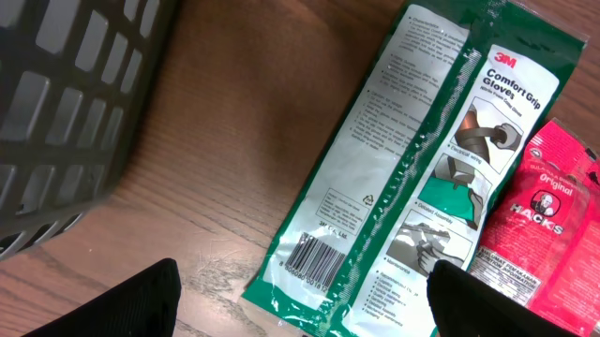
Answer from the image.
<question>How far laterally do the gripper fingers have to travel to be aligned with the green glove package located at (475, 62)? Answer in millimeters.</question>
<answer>Maybe 130 mm right.</answer>
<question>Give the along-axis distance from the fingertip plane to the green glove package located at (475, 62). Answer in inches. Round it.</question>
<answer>Around 6 in to go.</answer>
